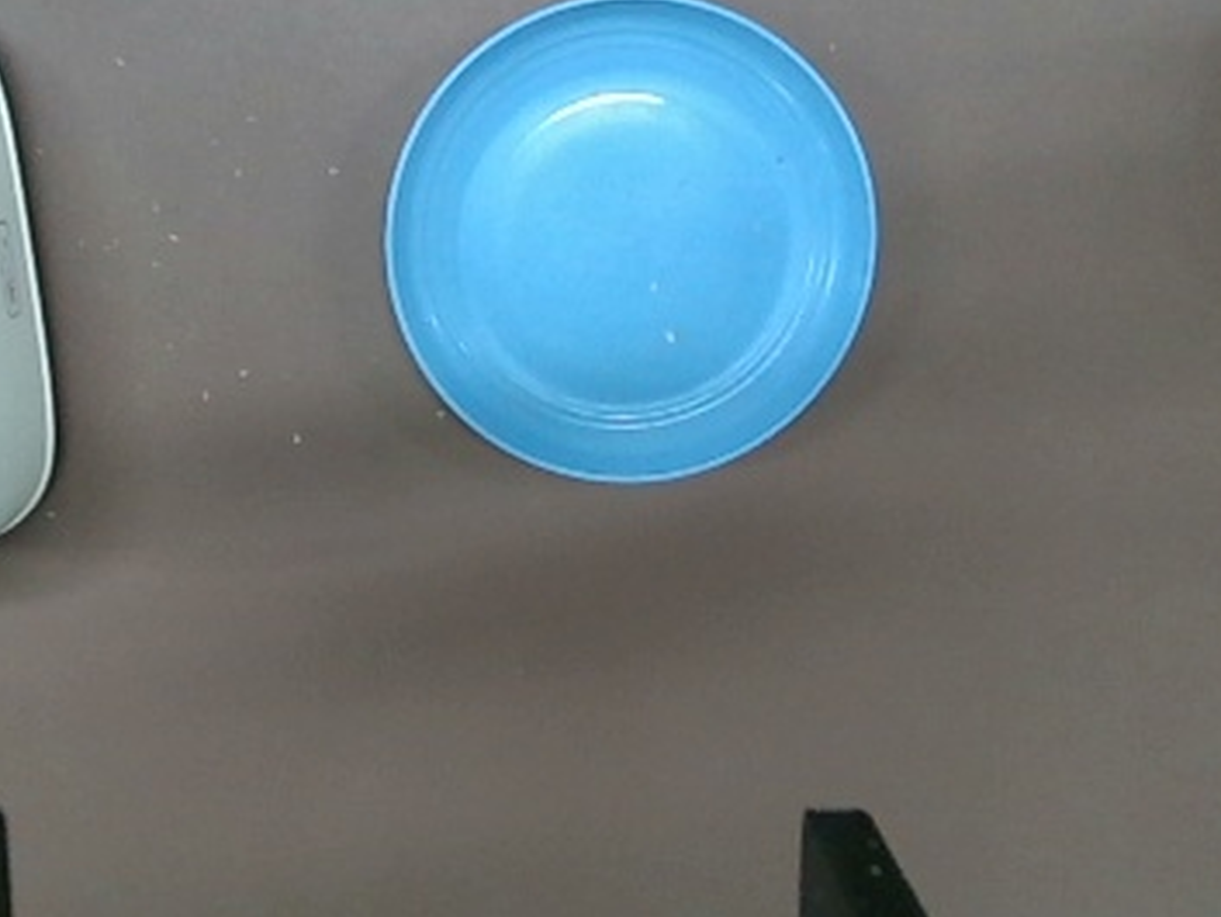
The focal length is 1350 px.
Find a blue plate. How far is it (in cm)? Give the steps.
Pixel: (634, 195)
Edges: (389, 237), (873, 237)
Size in pixels = 873 - 389 = 484 px
Real size ~ 19.7 cm
Depth = focal length * real size / size in pixels = 1350 * 19.7 / 484 = 54.9 cm
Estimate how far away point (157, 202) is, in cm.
55.9
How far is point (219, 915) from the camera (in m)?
0.615
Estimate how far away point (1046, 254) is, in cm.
56.9
